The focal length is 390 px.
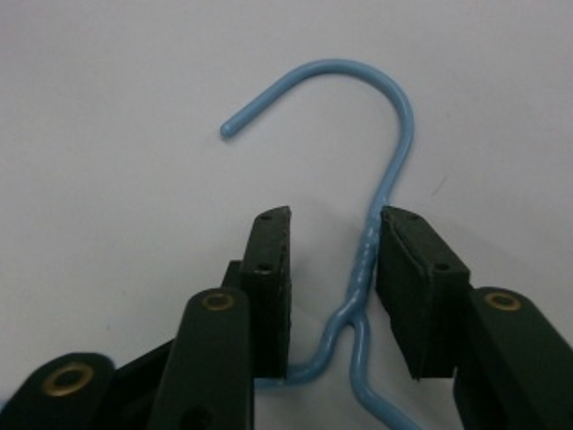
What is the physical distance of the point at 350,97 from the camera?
0.127m

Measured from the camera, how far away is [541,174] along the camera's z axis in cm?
11.4

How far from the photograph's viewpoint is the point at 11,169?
12.5 centimetres

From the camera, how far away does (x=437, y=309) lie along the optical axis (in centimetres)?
6.8

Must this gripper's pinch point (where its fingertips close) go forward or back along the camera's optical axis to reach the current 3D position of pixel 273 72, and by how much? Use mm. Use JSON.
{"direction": "forward", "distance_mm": 20}

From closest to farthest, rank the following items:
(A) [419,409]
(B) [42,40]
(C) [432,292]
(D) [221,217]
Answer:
(C) [432,292]
(A) [419,409]
(D) [221,217]
(B) [42,40]

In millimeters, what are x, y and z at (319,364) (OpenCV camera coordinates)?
(9, 38, 99)

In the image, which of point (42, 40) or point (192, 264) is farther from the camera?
point (42, 40)

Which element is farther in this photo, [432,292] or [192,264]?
[192,264]

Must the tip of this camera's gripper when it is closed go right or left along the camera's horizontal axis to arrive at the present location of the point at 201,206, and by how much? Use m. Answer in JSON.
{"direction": "left", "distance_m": 0.039}

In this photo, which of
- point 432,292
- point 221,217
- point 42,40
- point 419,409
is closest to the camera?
point 432,292

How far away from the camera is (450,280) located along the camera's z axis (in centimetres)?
6.6

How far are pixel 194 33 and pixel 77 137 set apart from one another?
0.054 meters

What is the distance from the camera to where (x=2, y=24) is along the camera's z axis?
0.147 m

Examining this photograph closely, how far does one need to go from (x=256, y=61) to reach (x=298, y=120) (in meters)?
0.028

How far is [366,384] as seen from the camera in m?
0.096

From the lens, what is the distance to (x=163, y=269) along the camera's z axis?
0.111 metres

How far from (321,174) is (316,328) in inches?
1.78

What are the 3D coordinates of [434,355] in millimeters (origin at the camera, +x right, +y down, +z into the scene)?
(27, 26, 71)

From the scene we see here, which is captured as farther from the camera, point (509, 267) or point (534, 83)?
point (534, 83)

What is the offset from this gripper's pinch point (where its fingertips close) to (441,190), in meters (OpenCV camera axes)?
(0.033, -0.014, 0.002)

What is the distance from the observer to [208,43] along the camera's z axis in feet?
0.454

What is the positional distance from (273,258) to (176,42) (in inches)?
4.08

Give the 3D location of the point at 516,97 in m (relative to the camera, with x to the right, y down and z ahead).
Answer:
(0.075, -0.038, 0.123)

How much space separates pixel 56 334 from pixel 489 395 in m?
0.105

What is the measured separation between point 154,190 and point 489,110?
0.109 m

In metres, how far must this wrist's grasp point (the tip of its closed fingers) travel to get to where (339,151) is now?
0.028
